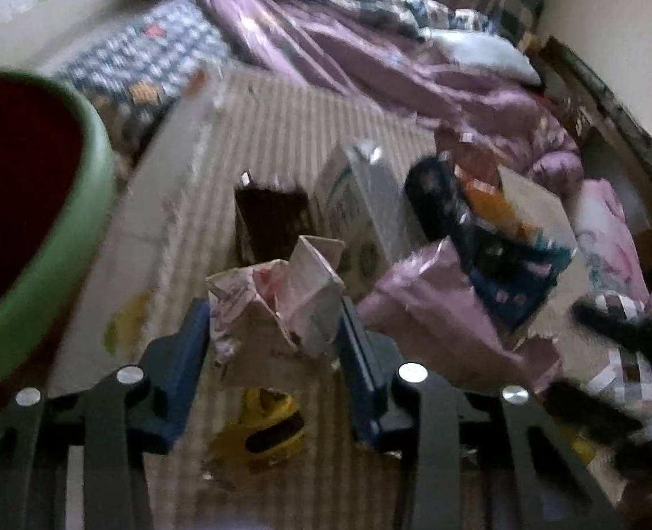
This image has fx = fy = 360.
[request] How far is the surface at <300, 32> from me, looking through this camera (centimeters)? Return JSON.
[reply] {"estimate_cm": 105.2}
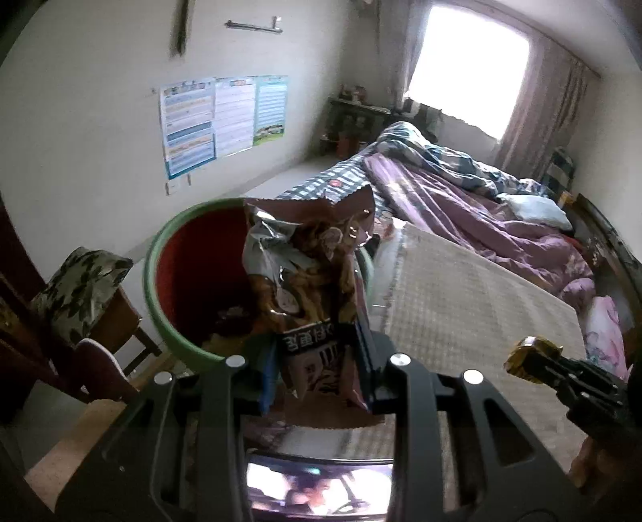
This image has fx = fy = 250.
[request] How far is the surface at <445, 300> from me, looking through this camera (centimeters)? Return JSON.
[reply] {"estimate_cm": 32.2}
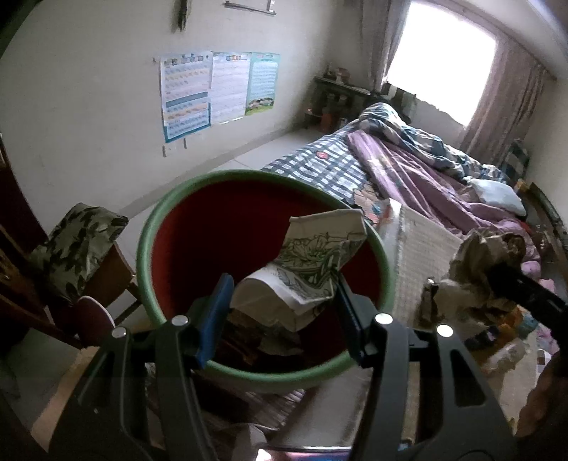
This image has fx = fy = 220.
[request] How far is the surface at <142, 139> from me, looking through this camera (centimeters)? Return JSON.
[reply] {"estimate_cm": 106.1}
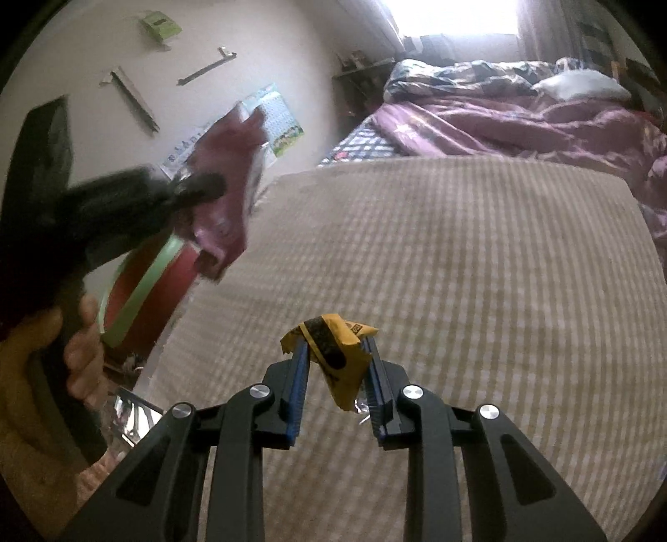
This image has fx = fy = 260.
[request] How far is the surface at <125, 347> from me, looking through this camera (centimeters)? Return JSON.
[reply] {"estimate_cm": 28.0}
